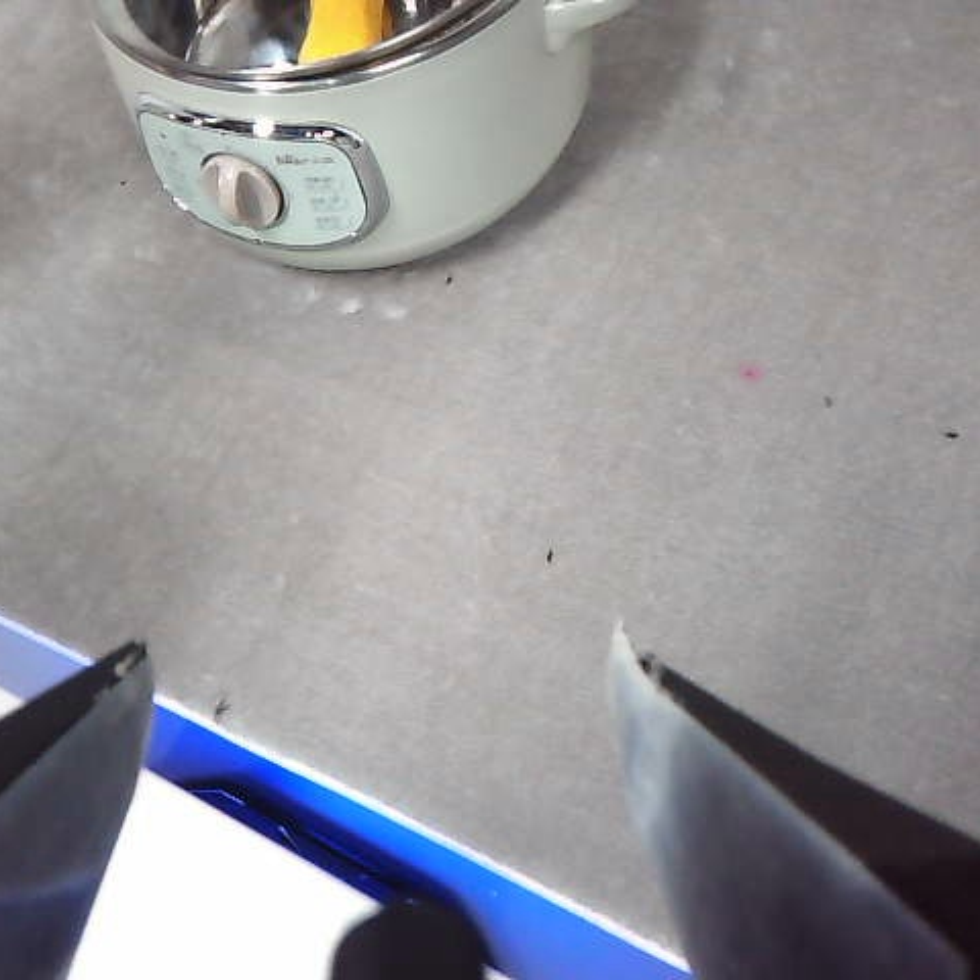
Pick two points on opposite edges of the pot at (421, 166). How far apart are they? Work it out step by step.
True size ≈ 21.3 cm
Opposite edges: (141, 135), (572, 135)
Size in pixels = 572 − 141 = 431 px
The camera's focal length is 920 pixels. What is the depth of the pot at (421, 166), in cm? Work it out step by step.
Distance = focal length × true size / size in pixels = 920 × 21.3 / 431 = 45.5 cm
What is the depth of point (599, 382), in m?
0.45
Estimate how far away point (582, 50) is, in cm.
44.3
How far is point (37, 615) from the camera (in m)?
0.44
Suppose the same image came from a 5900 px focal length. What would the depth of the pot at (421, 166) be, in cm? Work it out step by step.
Distance = focal length × true size / size in pixels = 5900 × 21.3 / 431 = 291.6 cm
